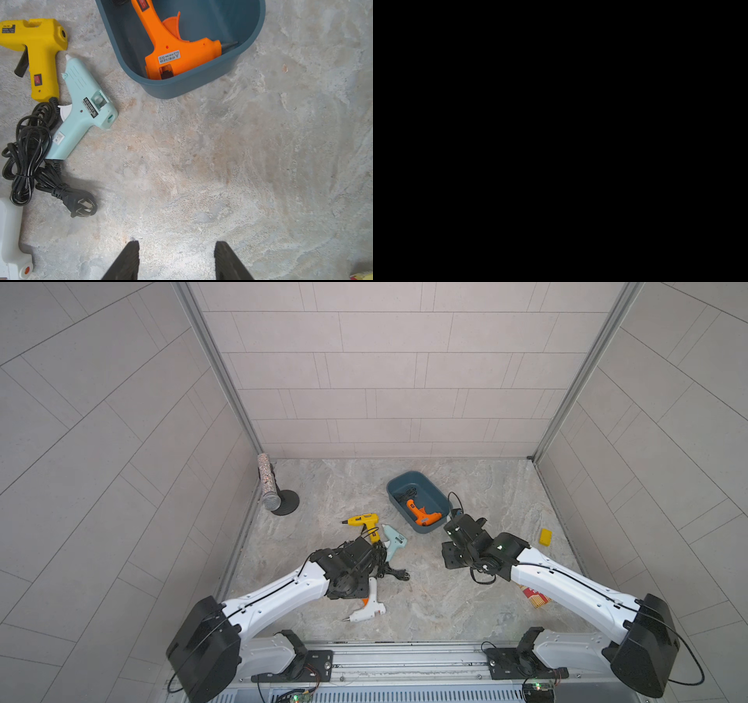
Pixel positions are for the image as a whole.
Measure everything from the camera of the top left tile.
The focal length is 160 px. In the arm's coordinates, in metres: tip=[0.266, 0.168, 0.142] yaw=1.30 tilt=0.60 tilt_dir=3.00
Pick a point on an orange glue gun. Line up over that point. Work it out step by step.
Orange glue gun: pixel (172, 49)
Where the gripper would land: (185, 207)
Gap right in the picture: about -0.017 m
Gap up in the picture: about 0.193 m
Picture right, in the arm's axes = (cos(yaw), sin(yaw)) = (cos(1.30), sin(1.30)) = (0.267, 0.964)
Picture up, in the arm's axes = (-sin(yaw), cos(yaw)) = (-0.964, 0.267)
Move = gap right * picture right + gap up * picture up = -0.017 * (0.267, 0.964) + 0.193 * (-0.964, 0.267) = (-0.191, 0.035) m
Target = tip + move = (0.266, 0.168) + (-0.191, 0.035) = (0.075, 0.203) m
Length of the move = sqrt((-0.191)^2 + 0.035^2) = 0.194 m
Lined up already (within 0.02 m)? 0.194 >= 0.02, so no
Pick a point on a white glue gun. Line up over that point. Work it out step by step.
White glue gun: pixel (5, 240)
Where the gripper would land: (185, 207)
Gap right in the picture: about -0.245 m
Gap up in the picture: about -0.043 m
Picture right, in the arm's axes = (cos(yaw), sin(yaw)) = (cos(1.30), sin(1.30)) = (0.267, 0.964)
Picture up, in the arm's axes = (-sin(yaw), cos(yaw)) = (-0.964, 0.267)
Move = gap right * picture right + gap up * picture up = -0.245 * (0.267, 0.964) + (-0.043) * (-0.964, 0.267) = (-0.024, -0.248) m
Target = tip + move = (0.266, 0.168) + (-0.024, -0.248) = (0.242, -0.080) m
Length of the move = sqrt((-0.024)^2 + (-0.248)^2) = 0.249 m
Lined up already (within 0.02 m)? 0.249 >= 0.02, so no
